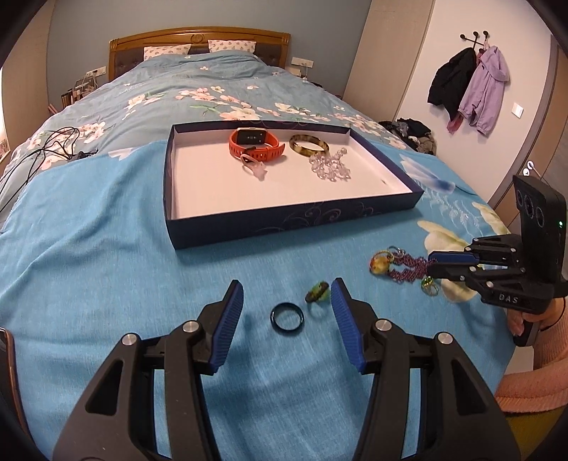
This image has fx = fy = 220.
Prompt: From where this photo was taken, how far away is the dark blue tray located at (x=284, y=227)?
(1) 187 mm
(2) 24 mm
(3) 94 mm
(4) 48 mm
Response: 1

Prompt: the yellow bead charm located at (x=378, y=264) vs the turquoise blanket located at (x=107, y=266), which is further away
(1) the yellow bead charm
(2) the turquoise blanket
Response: 1

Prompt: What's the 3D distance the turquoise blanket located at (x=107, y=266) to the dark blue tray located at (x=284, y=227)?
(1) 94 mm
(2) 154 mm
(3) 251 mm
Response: 2

